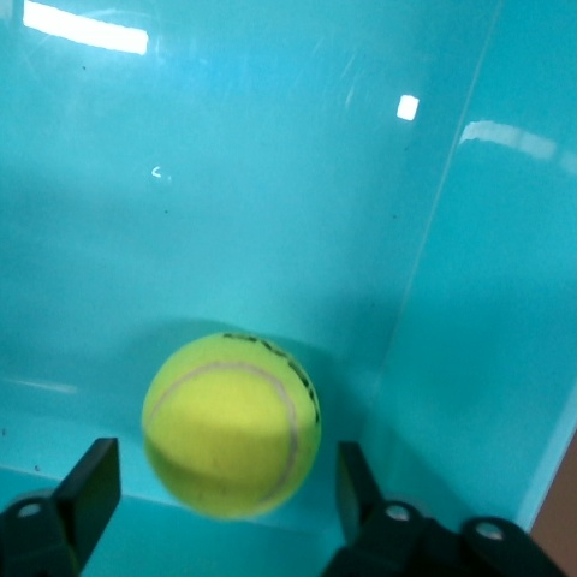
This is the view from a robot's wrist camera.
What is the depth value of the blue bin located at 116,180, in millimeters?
approx. 184 millimeters
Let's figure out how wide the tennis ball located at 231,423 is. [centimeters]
approx. 6.1 centimeters
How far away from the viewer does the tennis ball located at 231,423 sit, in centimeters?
approx. 14.9 centimeters
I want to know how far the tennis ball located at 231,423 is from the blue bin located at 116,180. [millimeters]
approx. 105 millimeters
